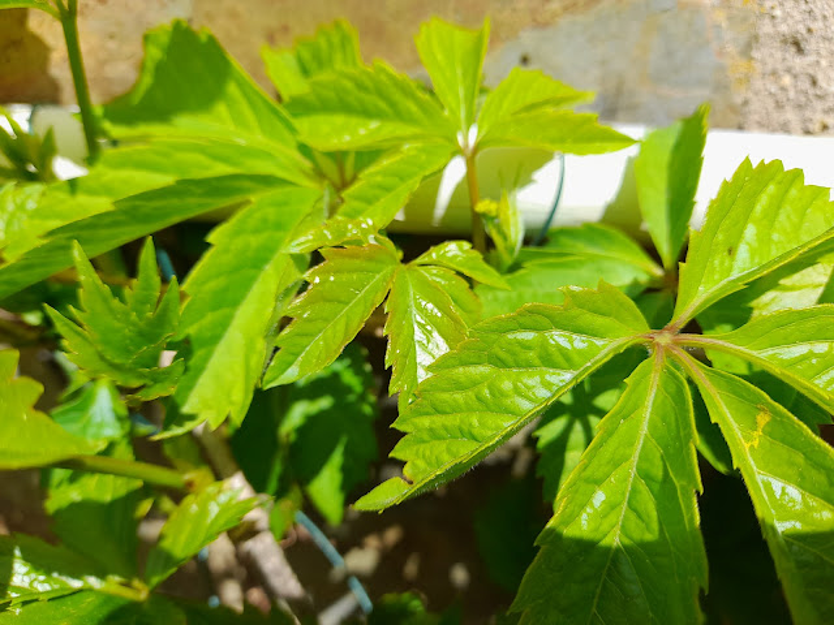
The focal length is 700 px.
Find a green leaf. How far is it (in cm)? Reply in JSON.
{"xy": [503, 386], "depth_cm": 15.4}
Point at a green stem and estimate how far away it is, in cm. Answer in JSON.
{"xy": [128, 470], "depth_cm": 18.0}
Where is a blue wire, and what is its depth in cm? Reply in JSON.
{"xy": [335, 560], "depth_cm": 28.6}
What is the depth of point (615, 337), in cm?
16.1
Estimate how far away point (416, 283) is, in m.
0.175
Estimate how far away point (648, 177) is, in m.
0.209
